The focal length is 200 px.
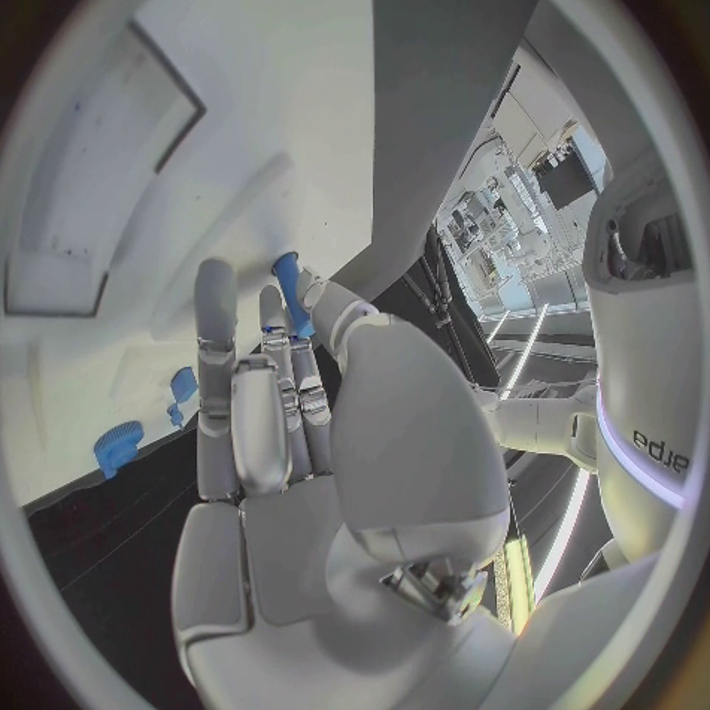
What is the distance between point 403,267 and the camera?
51.9cm

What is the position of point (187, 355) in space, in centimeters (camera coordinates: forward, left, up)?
(12.5, 13.3, -0.1)

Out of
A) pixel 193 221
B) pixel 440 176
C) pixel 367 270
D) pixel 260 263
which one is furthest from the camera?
pixel 367 270

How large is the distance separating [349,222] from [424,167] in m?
0.09

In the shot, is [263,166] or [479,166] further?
[479,166]

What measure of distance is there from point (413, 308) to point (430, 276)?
11.7cm

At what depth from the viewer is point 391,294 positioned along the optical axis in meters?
0.66

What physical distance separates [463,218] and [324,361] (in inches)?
130.98

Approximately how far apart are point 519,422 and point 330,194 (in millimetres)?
462

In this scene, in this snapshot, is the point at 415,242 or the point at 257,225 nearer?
the point at 257,225

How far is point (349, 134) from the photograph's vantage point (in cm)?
8.0

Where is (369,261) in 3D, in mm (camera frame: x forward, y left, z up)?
(288, -22, 112)

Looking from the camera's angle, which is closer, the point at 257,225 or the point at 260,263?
the point at 257,225

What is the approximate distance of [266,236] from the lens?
10.1cm

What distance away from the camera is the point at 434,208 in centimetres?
26.8

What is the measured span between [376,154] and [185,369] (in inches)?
7.67

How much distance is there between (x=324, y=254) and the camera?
0.566 ft

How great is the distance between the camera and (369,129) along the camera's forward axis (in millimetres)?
83

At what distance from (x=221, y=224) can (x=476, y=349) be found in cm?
168.4

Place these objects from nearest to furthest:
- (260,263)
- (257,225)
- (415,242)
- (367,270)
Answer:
(257,225) < (260,263) < (367,270) < (415,242)

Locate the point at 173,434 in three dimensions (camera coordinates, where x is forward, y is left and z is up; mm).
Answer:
(266, 332, -119)

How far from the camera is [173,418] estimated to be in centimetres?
14.6

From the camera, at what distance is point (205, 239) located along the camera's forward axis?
0.07 m
